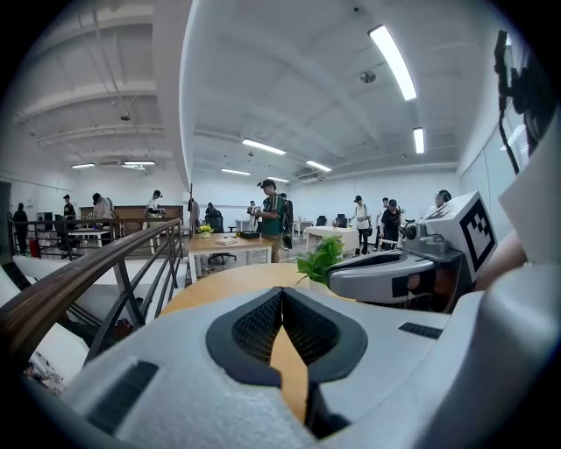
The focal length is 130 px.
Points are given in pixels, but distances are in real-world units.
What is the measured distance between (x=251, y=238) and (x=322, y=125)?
3558 mm

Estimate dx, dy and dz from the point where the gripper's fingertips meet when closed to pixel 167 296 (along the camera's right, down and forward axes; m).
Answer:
(-1.310, 0.793, 1.033)

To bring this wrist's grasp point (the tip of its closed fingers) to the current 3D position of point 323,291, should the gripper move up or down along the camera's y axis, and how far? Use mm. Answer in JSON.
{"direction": "down", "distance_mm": 231}

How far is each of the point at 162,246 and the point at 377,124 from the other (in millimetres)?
5061

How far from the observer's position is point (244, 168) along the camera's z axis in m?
6.232

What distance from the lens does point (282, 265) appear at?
924 mm

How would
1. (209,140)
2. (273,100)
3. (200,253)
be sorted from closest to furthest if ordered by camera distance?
(200,253) < (273,100) < (209,140)

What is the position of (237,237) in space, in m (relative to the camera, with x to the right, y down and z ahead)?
(-0.629, 0.199, 1.910)

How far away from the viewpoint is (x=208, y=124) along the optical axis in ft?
9.418

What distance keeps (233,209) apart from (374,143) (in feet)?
21.214

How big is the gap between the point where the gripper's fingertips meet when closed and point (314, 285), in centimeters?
47.6

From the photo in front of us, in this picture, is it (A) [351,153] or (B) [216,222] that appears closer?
(B) [216,222]

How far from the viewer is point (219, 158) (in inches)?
195.74

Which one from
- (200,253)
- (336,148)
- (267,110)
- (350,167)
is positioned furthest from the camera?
(350,167)

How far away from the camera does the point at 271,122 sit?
305.2cm

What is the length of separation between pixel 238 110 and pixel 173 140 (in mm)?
2001

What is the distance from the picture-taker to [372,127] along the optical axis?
2807 millimetres

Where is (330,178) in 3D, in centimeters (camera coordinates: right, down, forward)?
(224.1, -205.5, 561.6)

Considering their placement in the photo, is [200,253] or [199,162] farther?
[199,162]

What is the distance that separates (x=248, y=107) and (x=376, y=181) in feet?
16.500

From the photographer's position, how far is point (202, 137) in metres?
3.308

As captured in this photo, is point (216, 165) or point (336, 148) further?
point (216, 165)

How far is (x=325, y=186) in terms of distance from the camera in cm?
616.1

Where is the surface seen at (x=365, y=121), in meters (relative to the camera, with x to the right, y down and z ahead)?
(2.242, -2.718, 2.634)

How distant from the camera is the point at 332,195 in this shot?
231.98 inches

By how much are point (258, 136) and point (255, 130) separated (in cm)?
32.8

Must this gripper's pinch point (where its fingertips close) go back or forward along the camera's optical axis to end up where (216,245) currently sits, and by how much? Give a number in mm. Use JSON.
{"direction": "forward", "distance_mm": 1272}
